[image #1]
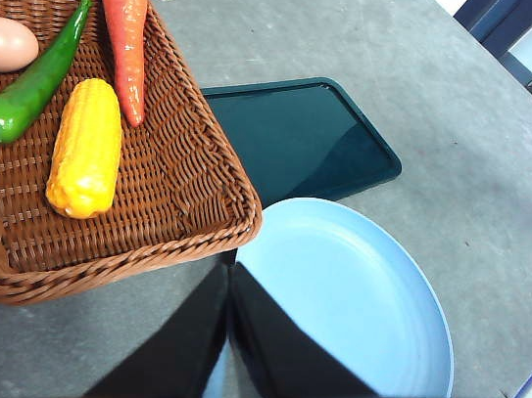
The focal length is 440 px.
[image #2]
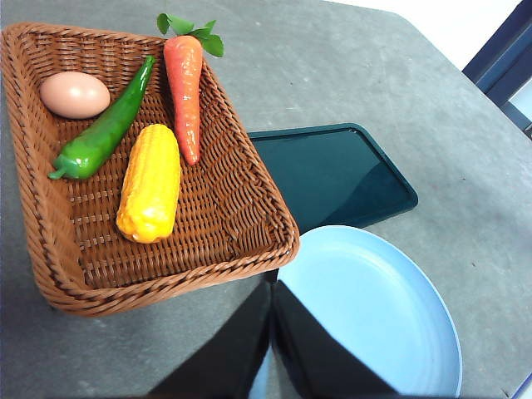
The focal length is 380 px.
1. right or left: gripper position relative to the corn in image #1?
right
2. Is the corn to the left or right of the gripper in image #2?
left
